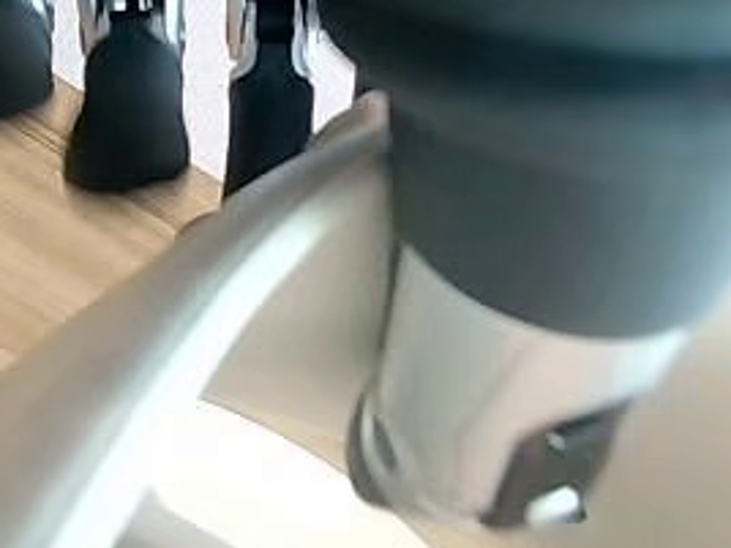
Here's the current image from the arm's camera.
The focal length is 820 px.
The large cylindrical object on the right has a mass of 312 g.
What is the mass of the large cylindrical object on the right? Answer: The large cylindrical object has a mass of 312 g.
what depth is the point at <66, 489> at
Give it in millimetres. No need to be exact. Format: JSON Answer: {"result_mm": 53}
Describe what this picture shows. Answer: A blurry close-up of a dark grey and silver cylindrical object beside a curved, shiny pale piece, with several black objects with metallic parts and a wood-look surface behind them.
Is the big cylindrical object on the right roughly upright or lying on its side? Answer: Roughly upright, slightly tilted
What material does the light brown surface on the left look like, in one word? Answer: Wood
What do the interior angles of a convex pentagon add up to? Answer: The interior angles of a convex pentagon add up to 540 degrees.
how far between the point at <66, 489> and point <34, 440>
Give it in millimetres. No need to be exact. Format: JSON Answer: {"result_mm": 9}
